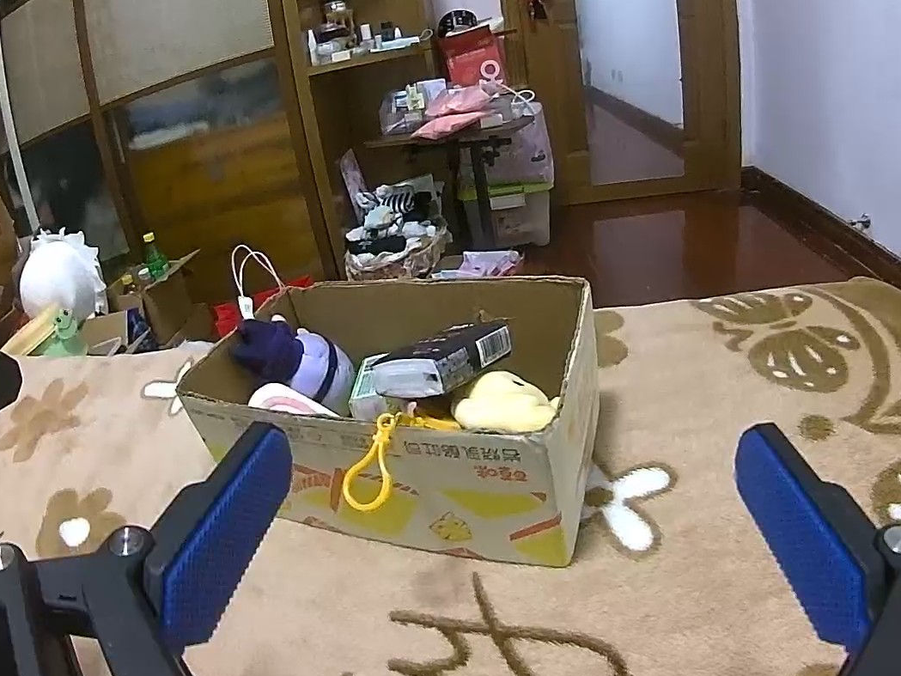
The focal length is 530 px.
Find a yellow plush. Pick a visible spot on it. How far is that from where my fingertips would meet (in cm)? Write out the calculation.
Where the fingertips would meet: pixel (520, 421), depth ≈ 12.9 cm
Yellow plush: pixel (499, 404), depth ≈ 23.5 cm
Ahead = object depth - fingertip depth = 23.5 - 12.9 = 10.6 cm
Right of the fingertips ≈ -0.8 cm
Down from the fingertips ≈ 2.2 cm
Distance = √(ahead² + right² + down²) = √(10.6² + (-0.8)² + 2.2²) = 10.9 cm
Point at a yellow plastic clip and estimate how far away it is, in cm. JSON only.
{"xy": [389, 419], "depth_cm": 23.8}
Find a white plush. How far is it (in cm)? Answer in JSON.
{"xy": [60, 272], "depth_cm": 85.4}
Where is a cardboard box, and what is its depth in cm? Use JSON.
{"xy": [499, 497], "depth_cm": 24.6}
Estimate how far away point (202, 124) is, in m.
1.358
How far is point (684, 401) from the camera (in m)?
0.374
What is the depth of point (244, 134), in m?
1.377
